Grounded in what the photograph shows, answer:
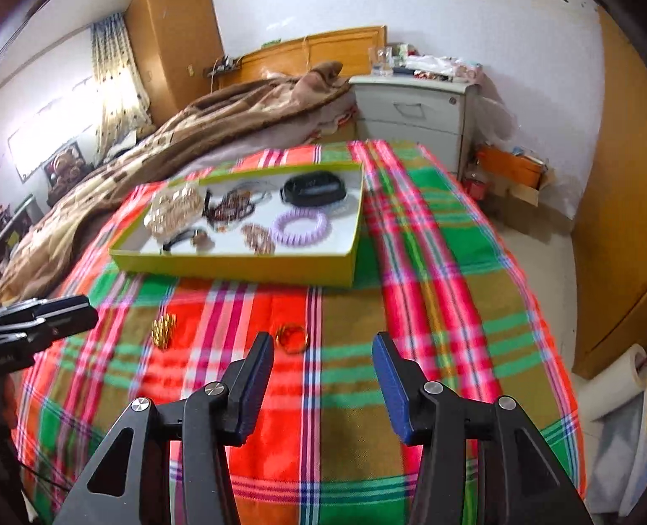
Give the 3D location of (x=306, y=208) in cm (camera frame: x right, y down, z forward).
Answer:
(-1.7, -5.3, 24.9)

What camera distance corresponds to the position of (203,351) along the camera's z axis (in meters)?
0.16

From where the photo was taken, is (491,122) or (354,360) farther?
(491,122)

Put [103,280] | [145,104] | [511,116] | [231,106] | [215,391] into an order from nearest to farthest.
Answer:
1. [215,391]
2. [103,280]
3. [511,116]
4. [231,106]
5. [145,104]

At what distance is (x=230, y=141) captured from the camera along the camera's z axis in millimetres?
604

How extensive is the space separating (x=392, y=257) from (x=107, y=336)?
10.84 inches

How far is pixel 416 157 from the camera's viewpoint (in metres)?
0.33

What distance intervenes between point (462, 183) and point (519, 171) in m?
0.26

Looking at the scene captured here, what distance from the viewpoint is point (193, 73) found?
1.44 m

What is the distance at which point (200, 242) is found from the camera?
0.25 meters

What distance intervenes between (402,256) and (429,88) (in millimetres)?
725

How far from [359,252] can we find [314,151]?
0.23 m

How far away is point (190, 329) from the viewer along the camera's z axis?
0.17 m

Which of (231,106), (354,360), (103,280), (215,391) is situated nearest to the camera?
(215,391)

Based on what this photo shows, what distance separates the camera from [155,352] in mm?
163

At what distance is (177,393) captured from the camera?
138mm

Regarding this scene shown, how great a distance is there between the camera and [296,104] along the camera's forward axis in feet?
2.45

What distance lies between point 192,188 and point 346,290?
0.23 metres

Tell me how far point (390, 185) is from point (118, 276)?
34.3 cm

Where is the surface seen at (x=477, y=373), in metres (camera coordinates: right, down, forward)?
(0.093, 0.066, 0.125)

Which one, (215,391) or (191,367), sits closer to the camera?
(215,391)

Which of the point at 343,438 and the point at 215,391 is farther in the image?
the point at 343,438

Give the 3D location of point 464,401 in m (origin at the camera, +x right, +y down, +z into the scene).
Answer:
(0.048, 0.046, 0.068)
